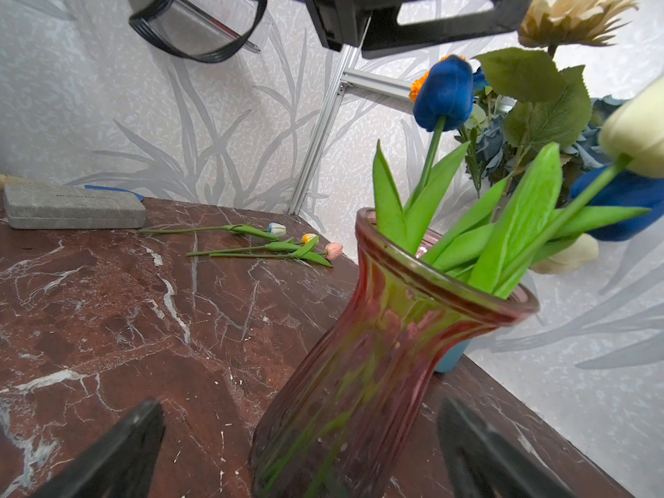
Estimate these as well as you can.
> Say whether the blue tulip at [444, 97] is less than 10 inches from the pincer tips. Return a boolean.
true
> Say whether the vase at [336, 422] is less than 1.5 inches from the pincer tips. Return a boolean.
false
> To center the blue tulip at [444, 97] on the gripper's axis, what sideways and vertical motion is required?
3.6 inches right / 3.5 inches up
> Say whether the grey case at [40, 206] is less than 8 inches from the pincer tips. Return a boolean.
false
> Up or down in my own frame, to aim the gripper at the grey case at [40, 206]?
down
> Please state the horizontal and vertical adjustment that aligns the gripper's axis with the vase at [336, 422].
1.0 inches right / 2.9 inches down
